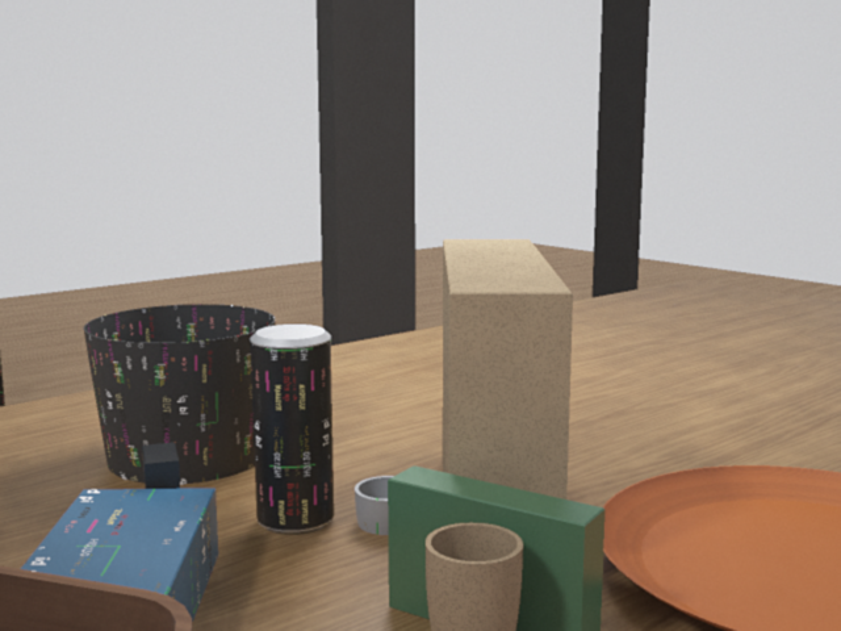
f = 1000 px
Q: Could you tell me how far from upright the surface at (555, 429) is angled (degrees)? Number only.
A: 0
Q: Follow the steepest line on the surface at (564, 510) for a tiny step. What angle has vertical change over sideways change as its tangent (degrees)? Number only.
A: 0
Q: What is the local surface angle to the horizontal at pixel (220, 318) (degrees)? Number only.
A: 85
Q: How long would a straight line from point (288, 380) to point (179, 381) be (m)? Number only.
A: 0.131
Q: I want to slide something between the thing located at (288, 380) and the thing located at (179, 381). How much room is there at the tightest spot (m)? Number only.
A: 0.068
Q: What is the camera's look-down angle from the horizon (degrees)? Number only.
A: 12
